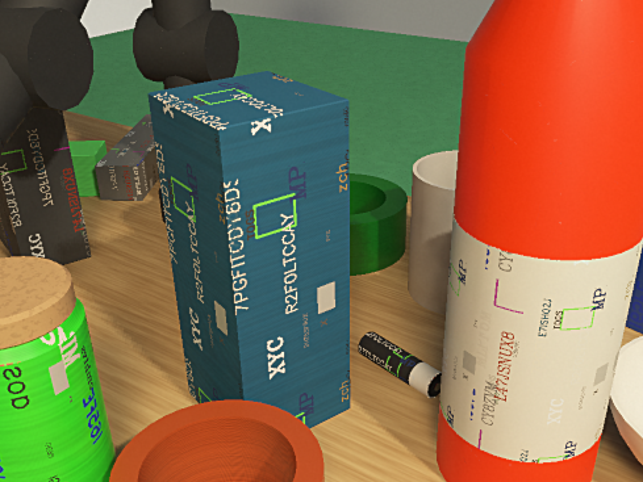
Estimate the camera's range to the spot at 176,167. In mm, please.
382
Range to the battery at pixel 401,364, in mm?
473
How do the box at pixel 129,166 and the spot at 122,411 compare, which is closer to the camera?
spot at 122,411
Using depth, how far is the spot at 211,34 from the battery at pixel 401,364, in mm?
324
Roughly how much farther back than the spot at 451,338 is the spot at 211,34, in mm?
251
